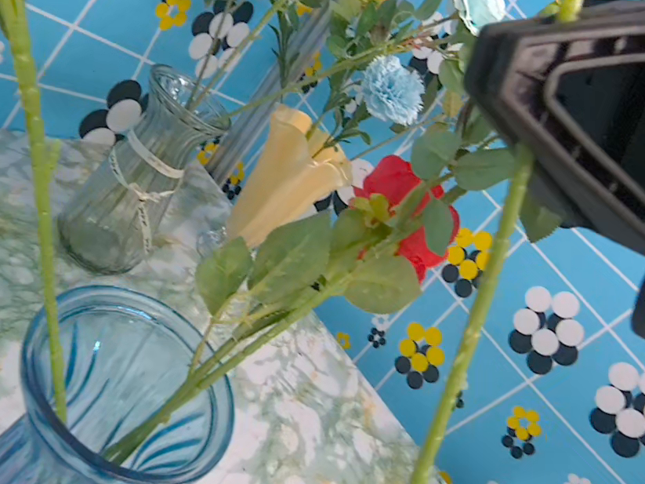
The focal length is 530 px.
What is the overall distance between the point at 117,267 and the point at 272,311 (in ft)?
1.238

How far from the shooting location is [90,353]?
0.851ft

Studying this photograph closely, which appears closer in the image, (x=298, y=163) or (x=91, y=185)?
(x=91, y=185)

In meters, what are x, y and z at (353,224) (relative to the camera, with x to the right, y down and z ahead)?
(0.017, -0.010, 0.309)

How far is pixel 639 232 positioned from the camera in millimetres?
148

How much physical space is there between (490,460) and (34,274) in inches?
27.47

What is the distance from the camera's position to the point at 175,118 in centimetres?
52.1

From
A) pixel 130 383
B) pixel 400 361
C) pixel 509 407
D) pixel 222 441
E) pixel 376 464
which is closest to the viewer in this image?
pixel 222 441

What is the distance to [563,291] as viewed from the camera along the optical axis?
0.784 meters

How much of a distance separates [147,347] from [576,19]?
0.778 ft

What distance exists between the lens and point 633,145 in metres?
0.156

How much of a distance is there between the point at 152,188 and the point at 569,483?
701 mm

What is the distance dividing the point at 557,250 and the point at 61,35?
724 millimetres

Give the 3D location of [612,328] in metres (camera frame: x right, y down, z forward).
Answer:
(0.400, 0.112, 0.758)

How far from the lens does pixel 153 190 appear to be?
558 millimetres

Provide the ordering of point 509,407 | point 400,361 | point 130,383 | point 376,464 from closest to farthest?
1. point 130,383
2. point 376,464
3. point 509,407
4. point 400,361

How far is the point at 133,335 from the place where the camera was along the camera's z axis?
27.3cm

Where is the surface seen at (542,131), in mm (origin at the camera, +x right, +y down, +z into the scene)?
(53, -25, 132)

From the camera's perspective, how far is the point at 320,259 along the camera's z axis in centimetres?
28.5

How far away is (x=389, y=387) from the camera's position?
2.945ft

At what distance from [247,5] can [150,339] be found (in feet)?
2.175

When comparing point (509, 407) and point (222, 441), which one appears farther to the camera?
point (509, 407)

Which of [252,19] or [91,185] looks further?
[252,19]
